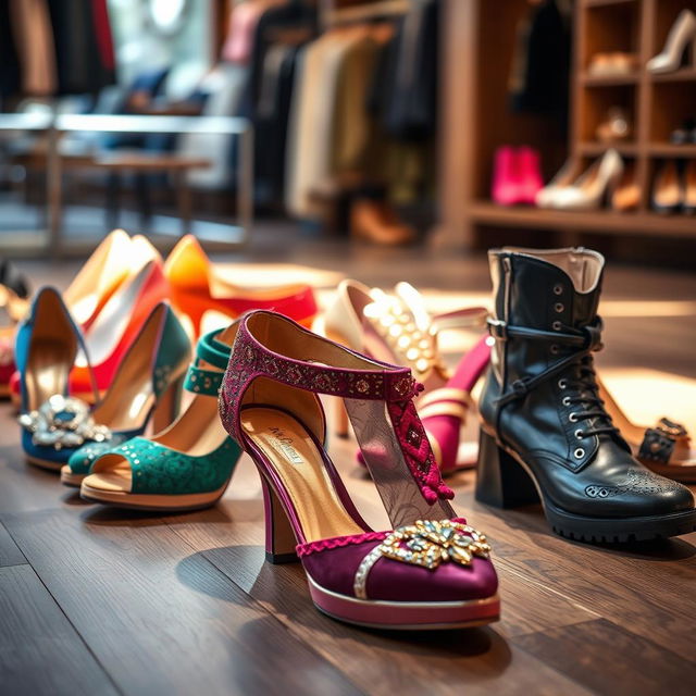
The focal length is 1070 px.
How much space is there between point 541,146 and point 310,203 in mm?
1405

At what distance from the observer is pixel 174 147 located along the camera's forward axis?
7.77 metres

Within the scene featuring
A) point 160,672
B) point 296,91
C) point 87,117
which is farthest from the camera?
point 296,91

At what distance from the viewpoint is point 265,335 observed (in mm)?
1081

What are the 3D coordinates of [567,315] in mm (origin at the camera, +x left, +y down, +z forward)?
(-241, -35, 1180)

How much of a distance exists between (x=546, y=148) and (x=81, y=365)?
392cm

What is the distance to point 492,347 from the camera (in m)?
1.37

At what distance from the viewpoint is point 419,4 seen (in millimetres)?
5273

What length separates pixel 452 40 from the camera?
5090mm

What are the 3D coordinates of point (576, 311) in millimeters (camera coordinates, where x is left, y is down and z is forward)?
(-251, -40, 1179)

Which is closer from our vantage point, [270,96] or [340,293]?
[340,293]

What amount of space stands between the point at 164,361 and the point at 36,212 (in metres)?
7.08

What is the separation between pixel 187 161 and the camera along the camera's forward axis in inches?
220

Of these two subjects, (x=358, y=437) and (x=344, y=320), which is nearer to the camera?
(x=358, y=437)

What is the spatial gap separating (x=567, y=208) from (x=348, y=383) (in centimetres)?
371

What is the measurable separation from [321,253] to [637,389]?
3036 millimetres

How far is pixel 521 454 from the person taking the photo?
1213 mm

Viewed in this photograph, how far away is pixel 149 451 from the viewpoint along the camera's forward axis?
122 centimetres

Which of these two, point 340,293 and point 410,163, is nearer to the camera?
point 340,293

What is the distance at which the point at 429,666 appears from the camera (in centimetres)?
84

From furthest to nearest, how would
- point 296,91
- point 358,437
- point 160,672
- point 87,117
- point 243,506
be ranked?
point 296,91 > point 87,117 > point 243,506 > point 358,437 > point 160,672

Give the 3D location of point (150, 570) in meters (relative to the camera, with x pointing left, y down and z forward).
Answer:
(0.20, 0.22, 1.07)

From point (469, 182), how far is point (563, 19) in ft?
2.78
